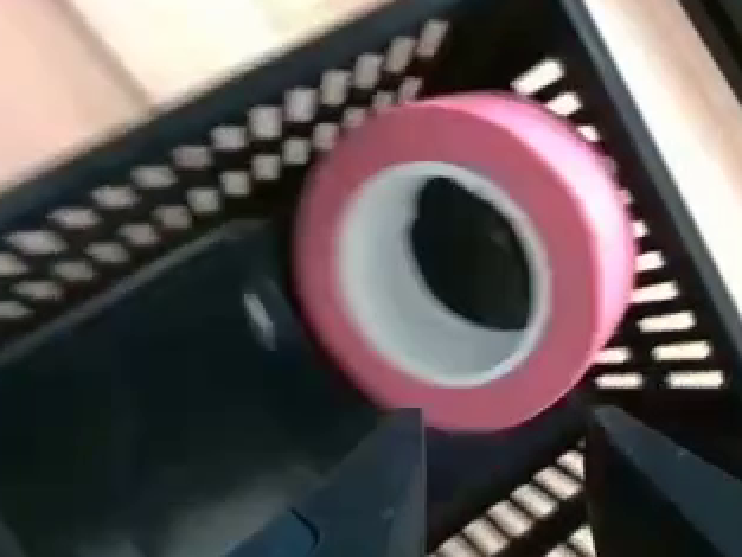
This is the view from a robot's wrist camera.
The pink tape roll less wide than 2 inches? (Y/N)

N

